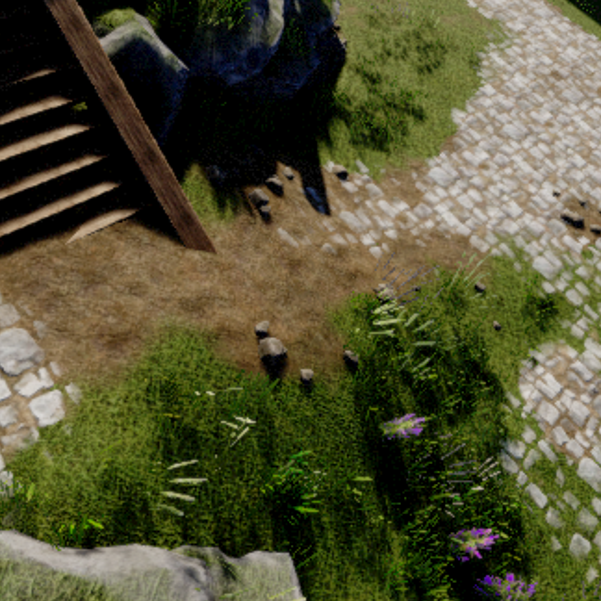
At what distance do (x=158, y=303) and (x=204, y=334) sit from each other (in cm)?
65

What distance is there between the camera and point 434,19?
15.2 metres

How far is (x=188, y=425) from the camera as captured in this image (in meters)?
6.67

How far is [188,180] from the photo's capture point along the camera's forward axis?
834cm

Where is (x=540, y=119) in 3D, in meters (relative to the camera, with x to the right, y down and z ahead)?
(5.82, -4.39, 13.66)

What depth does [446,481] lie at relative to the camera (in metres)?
8.46

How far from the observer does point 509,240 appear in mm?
11274

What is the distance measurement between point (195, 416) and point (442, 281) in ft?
17.8

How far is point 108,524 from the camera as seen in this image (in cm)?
581

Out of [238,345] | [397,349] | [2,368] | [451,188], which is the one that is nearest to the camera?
[2,368]

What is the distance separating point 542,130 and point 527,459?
8248 mm

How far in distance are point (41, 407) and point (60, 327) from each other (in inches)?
36.6

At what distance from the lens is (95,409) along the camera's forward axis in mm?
6305

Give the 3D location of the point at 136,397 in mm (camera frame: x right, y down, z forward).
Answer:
(-1708, 1007, 6527)

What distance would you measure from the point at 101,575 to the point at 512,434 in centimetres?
615

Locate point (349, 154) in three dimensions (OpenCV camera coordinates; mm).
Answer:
(1003, -2916, 11589)

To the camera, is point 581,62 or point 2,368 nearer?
point 2,368

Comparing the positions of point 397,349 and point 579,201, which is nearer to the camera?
point 397,349

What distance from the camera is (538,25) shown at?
1620cm

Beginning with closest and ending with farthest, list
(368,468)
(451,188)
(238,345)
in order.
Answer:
(238,345) → (368,468) → (451,188)

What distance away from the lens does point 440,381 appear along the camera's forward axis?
915 cm

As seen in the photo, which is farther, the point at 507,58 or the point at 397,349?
the point at 507,58

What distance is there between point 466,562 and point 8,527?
5.53 m
